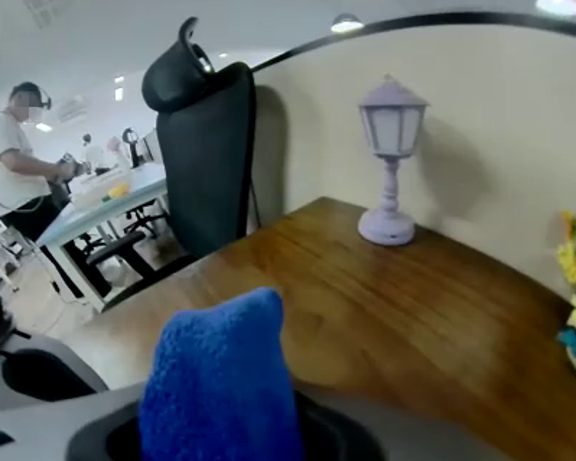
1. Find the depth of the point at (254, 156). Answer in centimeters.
57.3 centimeters
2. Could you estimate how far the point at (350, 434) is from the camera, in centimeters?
5.4 centimeters
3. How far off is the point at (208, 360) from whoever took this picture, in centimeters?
6.0 centimeters
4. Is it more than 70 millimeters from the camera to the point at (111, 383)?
yes
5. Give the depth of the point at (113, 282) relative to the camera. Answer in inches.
62.6 inches
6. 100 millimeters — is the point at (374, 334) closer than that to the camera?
no
